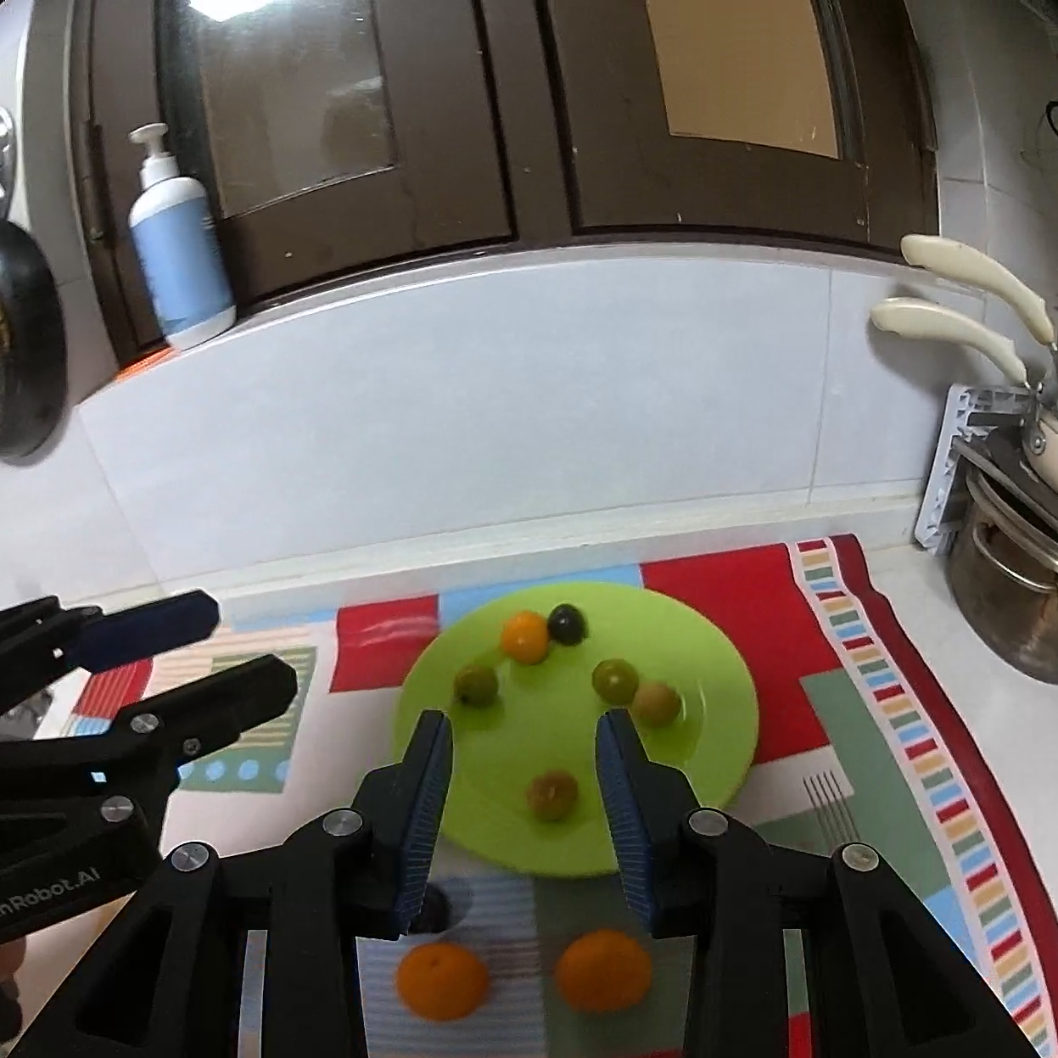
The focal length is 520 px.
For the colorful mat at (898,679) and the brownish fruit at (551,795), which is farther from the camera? the colorful mat
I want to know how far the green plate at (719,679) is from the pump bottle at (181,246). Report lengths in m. 0.466 m
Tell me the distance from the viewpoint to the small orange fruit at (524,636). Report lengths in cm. 34.4 cm
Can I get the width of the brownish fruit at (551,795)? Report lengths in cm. 2.7 cm
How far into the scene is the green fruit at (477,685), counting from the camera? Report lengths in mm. 320 mm
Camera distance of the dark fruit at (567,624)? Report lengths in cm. 35.1 cm
